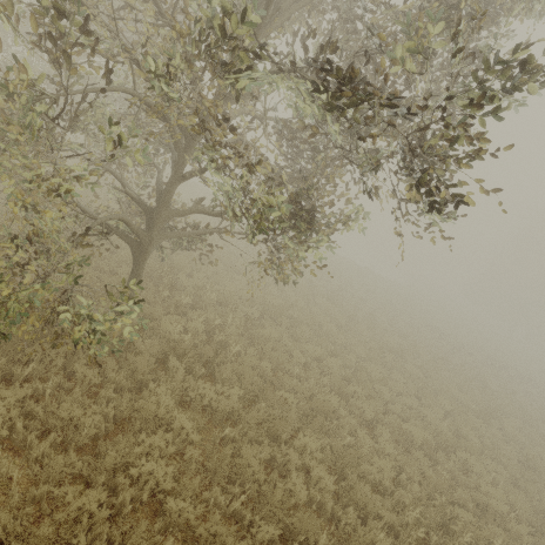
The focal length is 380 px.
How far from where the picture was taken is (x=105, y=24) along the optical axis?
5.16m

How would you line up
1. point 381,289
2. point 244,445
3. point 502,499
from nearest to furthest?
point 244,445 < point 502,499 < point 381,289

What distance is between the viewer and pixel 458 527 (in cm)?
747

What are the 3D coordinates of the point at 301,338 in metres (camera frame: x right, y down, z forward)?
(0.93, 2.18, 12.63)

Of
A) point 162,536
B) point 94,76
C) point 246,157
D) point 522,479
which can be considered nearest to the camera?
point 246,157

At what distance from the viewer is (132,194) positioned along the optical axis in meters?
7.49

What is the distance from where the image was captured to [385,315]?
71.7ft

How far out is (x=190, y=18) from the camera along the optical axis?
14.3ft

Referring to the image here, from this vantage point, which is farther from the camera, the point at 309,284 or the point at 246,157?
the point at 309,284

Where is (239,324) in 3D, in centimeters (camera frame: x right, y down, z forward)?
(-93, 141, 1035)

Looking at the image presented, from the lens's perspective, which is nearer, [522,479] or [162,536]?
[162,536]

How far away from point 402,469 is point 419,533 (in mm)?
2212

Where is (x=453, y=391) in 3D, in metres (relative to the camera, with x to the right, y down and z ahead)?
(7.35, 4.81, 15.85)

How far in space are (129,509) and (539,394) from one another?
29.3 m

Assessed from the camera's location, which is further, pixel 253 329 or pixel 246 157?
pixel 253 329

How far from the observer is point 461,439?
11496mm

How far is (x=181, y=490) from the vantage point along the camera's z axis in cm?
540

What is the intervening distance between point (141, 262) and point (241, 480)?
4.51 metres

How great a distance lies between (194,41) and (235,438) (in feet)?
21.0

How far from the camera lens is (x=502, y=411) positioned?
17.4 m
